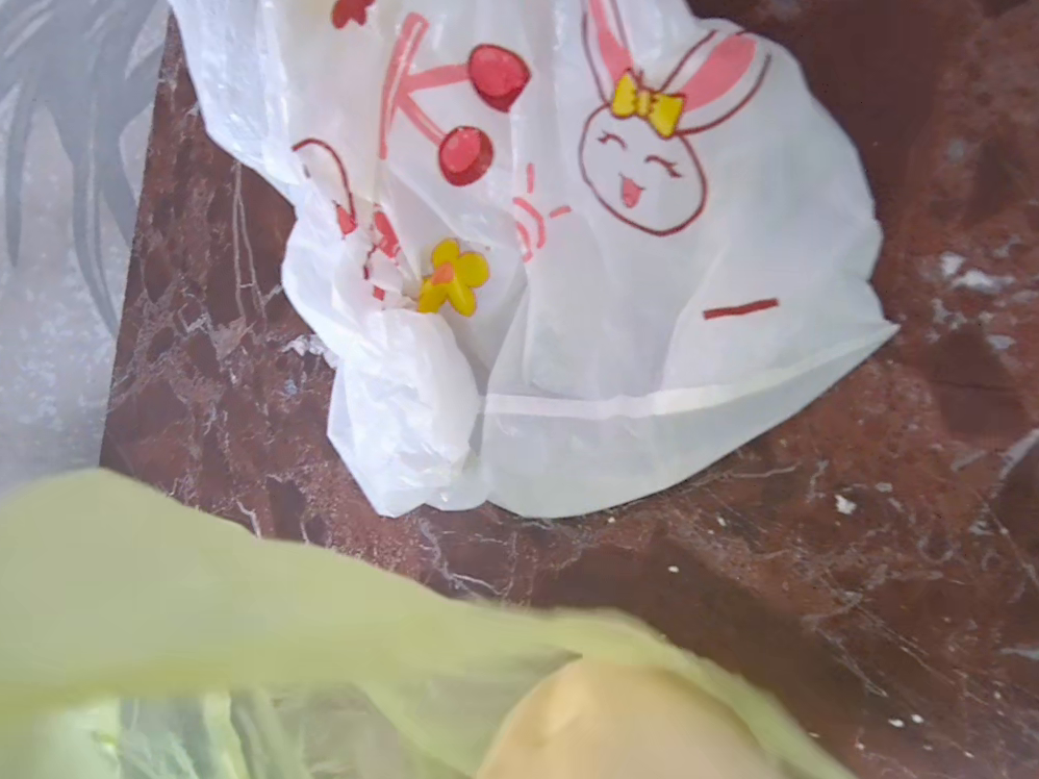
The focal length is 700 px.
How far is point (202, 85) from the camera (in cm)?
29.8
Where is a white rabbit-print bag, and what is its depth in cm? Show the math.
Position in the image: (541, 173)
Edges: (296, 218), (759, 36)
Apparent size = √((759 - 296)² + (218 - 36)²) = 497 px
Real size ≈ 16.4 cm
Distance = focal length · real size / apparent size = 700 · 16.4 / 497 = 23.1 cm
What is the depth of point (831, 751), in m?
0.234
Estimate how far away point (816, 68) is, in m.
0.224
